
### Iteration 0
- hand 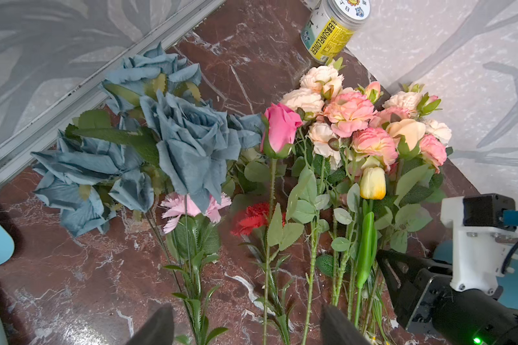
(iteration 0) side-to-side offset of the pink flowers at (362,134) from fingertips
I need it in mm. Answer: 165 to the right

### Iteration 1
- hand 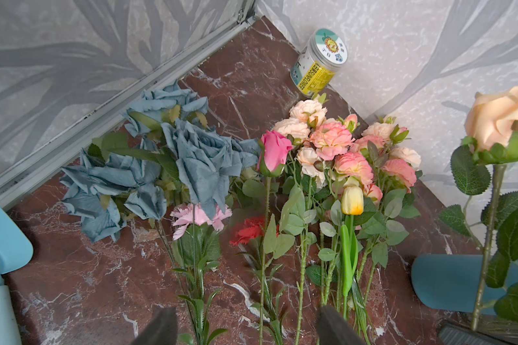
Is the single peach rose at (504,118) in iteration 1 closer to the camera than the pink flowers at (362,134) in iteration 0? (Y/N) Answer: Y
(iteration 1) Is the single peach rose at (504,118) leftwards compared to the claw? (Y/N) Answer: N
